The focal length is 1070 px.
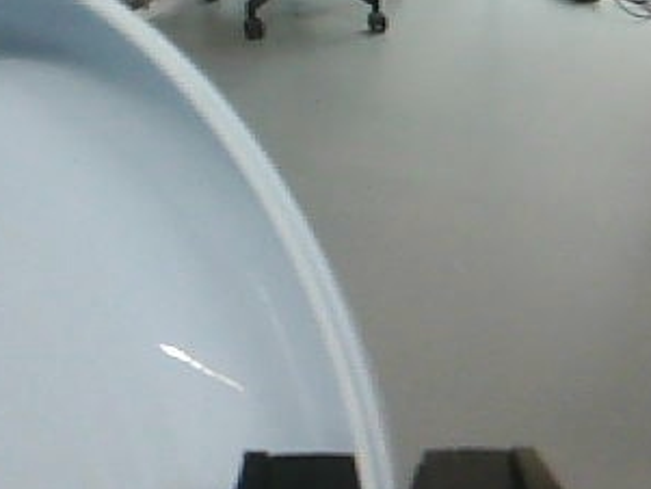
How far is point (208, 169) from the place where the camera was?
0.475 feet

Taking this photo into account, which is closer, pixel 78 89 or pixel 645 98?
pixel 78 89

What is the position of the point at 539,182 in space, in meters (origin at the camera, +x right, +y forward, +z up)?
(0.462, 2.287, 0.134)

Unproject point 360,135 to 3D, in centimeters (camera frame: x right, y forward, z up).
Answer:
(8.1, 250.0, 25.7)

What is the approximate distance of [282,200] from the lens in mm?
140

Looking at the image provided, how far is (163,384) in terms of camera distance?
0.500 ft

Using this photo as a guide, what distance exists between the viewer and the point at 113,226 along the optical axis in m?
0.16

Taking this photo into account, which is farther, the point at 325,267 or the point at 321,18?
the point at 321,18

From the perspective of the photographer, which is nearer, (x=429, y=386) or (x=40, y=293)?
(x=40, y=293)

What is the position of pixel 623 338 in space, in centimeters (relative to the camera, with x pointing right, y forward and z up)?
(50.8, 180.0, -16.0)

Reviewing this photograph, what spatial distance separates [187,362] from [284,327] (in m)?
0.02

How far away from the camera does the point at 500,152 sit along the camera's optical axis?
2411mm

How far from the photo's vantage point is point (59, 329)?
160 millimetres

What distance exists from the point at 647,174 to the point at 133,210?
89.58 inches

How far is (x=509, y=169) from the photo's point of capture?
2.34 meters

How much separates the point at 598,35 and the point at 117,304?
3.06 m

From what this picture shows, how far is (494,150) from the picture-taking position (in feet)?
7.95

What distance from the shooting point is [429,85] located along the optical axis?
275.7 cm

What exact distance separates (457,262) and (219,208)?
1.89m

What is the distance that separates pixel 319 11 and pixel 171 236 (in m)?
3.18

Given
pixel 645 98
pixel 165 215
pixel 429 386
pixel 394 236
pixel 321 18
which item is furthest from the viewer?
pixel 321 18

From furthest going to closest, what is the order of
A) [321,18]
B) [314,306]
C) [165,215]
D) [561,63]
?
[321,18] > [561,63] > [165,215] > [314,306]

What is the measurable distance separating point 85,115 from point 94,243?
0.062ft
